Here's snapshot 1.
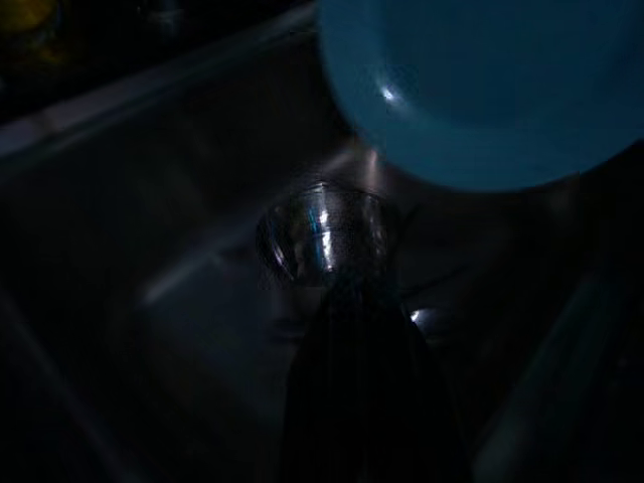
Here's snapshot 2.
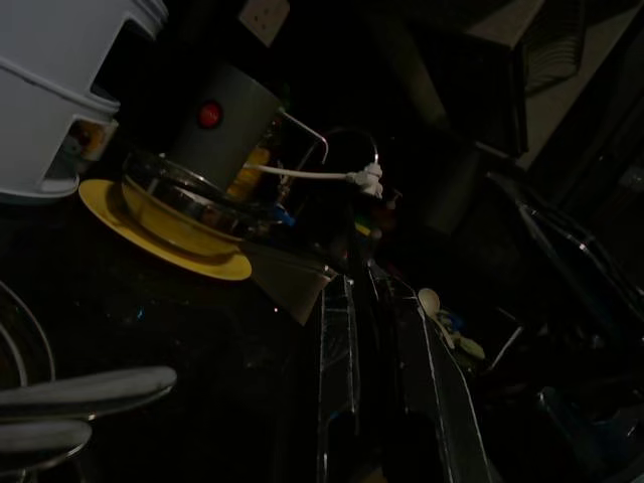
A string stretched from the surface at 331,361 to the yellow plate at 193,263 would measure 40.0 cm.
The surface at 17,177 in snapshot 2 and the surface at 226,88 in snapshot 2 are 34.0 cm apart.
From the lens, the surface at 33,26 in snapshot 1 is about 33.5 cm away.
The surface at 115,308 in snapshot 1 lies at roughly 37.1 cm from the camera.
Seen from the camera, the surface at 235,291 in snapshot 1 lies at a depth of 41.0 cm.
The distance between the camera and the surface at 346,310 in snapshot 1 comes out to 9.3 cm.
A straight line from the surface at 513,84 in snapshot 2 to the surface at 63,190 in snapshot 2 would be 72.1 cm long.
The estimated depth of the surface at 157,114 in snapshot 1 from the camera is 36.0 cm.
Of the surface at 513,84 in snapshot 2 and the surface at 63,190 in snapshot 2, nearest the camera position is the surface at 63,190 in snapshot 2.
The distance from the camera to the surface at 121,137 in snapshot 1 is 34.2 cm.
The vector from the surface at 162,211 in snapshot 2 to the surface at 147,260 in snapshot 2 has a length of 5.2 cm.
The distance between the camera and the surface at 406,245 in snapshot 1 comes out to 47.5 cm.
